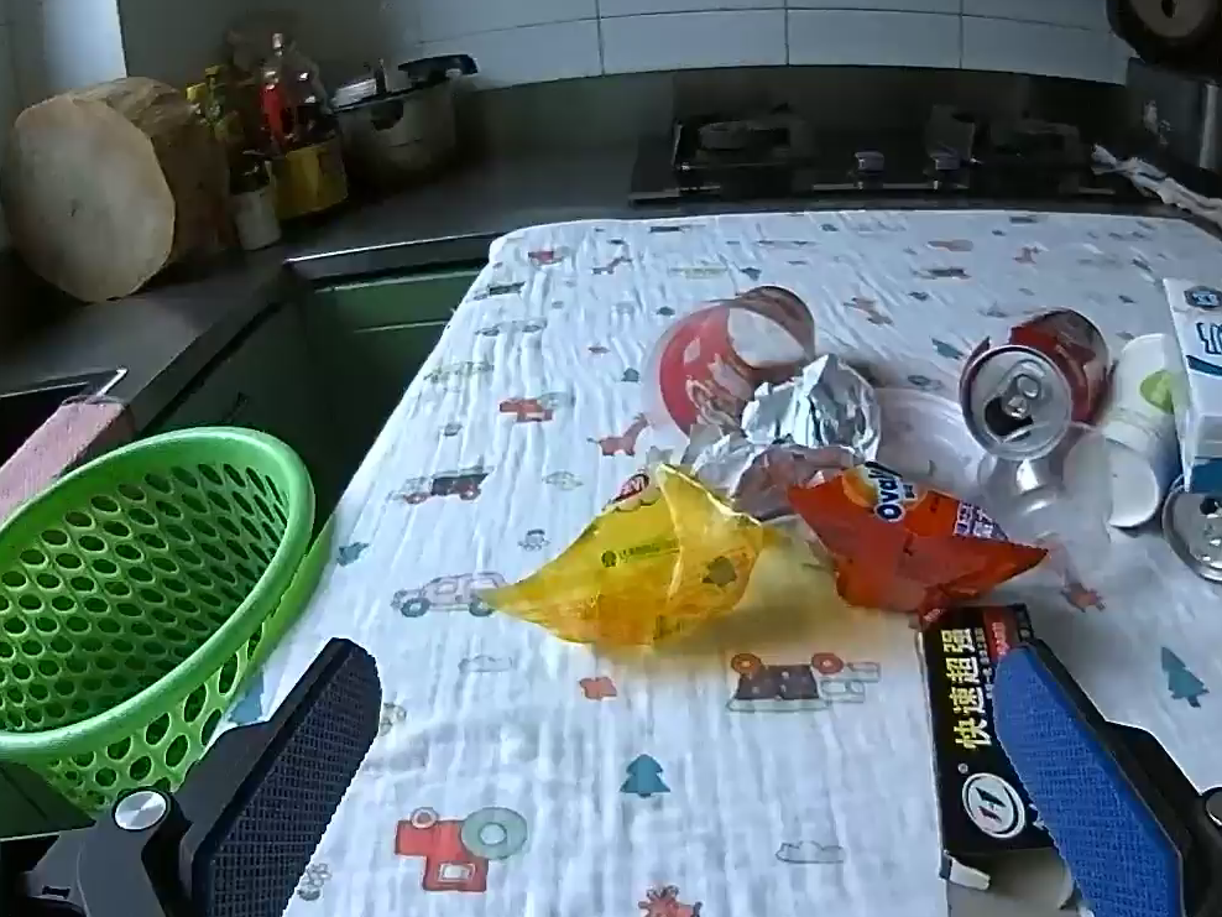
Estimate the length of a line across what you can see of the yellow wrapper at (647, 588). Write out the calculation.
Physical size ≈ 5.6 cm
Endpoints: (593, 517), (685, 637)
Size in the image = √((685 − 593)² + (637 − 517)²) = 151 px
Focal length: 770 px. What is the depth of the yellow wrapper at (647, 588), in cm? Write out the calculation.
Depth = focal length × physical size / size in the image = 770 × 5.6 / 151 = 28.6 cm
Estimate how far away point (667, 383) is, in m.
0.389
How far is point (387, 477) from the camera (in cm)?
40.6
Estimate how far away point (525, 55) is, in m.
1.212
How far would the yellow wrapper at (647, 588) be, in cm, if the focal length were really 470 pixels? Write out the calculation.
Depth = focal length × physical size / size in the image = 470 × 5.6 / 151 = 17.4 cm
